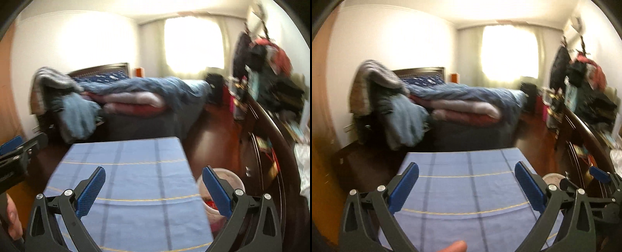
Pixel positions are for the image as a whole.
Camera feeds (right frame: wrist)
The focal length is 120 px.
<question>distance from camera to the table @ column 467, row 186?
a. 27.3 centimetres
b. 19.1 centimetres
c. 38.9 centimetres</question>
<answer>c</answer>
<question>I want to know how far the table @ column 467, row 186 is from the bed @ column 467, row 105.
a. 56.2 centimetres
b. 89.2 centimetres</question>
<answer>a</answer>
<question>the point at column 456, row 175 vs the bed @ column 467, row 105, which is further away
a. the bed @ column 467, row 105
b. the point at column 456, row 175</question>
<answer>a</answer>
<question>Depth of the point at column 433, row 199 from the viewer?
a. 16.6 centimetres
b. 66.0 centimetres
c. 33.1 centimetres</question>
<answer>c</answer>
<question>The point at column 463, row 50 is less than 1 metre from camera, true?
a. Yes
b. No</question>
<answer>b</answer>
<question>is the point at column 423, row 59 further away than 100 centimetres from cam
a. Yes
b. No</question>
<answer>a</answer>
